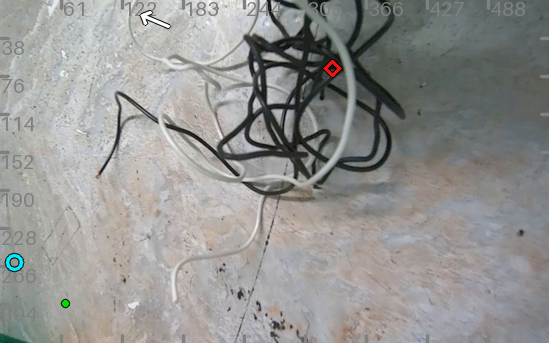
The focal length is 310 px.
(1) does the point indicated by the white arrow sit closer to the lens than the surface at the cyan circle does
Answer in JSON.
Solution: {"answer": true}
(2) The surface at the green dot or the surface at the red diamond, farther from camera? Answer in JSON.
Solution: {"answer": "surface at the green dot"}
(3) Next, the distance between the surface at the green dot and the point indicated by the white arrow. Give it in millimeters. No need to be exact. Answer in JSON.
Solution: {"answer_mm": 214}
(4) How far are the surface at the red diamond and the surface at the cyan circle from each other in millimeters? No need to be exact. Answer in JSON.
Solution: {"answer_mm": 311}
